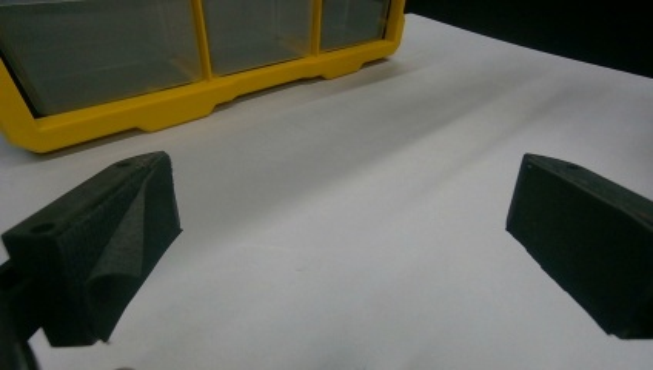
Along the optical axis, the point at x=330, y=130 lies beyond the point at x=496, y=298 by 0.116 m.
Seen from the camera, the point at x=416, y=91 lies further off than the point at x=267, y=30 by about 0.065 m.
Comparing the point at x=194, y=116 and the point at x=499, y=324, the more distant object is the point at x=194, y=116.
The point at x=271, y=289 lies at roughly 0.164 m from the camera.
